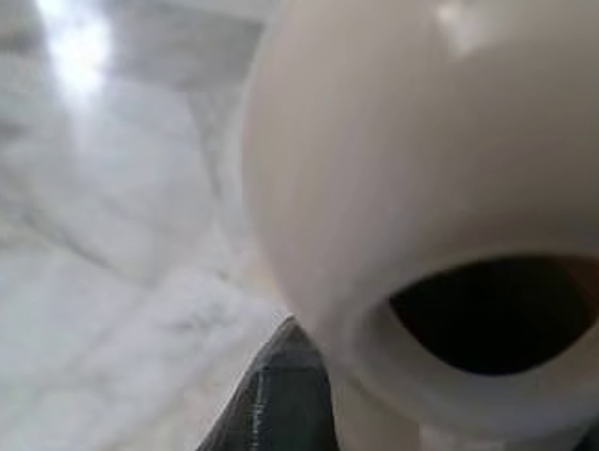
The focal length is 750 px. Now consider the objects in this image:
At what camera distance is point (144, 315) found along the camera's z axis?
3.480 ft

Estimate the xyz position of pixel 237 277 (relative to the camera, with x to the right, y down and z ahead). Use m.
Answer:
(-0.090, 0.076, 1.112)

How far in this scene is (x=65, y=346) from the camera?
1023 millimetres

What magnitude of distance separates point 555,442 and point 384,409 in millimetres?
15

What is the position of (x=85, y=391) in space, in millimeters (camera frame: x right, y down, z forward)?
(-275, 214, 974)

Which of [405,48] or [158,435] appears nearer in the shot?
[405,48]

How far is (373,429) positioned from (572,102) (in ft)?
0.097

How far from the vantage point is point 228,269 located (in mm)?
1125

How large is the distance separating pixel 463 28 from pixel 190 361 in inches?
38.67

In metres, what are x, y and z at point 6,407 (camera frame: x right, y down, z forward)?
(-0.368, 0.230, 0.959)

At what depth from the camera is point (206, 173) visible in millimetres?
1284

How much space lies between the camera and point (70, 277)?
111.4 cm

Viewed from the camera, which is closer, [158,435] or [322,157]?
[322,157]

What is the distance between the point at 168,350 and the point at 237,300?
0.407 feet

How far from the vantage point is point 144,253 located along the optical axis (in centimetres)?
114.8

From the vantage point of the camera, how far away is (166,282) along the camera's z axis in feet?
3.632

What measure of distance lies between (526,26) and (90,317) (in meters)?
1.059

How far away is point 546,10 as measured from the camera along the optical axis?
0.055 metres

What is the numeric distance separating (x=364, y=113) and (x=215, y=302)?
1.036 metres

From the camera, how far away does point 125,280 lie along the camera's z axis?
111.0cm
